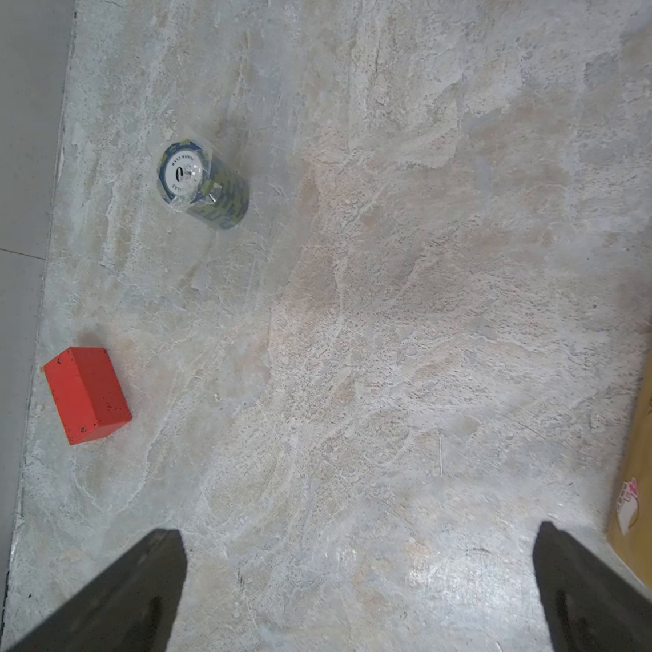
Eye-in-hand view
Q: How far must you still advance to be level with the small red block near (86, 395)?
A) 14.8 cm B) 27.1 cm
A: A)
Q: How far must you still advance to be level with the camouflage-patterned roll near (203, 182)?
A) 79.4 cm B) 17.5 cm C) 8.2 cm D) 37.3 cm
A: B)
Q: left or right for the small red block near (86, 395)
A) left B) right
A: A)
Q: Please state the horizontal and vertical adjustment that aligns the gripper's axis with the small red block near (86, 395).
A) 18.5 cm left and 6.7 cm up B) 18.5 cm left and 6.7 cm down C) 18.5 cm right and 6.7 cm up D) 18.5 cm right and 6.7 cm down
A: B)
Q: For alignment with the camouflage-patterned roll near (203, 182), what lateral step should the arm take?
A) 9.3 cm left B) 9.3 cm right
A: A)
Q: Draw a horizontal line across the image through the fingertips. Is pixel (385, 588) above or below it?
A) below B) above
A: A)
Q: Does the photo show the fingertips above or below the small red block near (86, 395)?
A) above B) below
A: B)
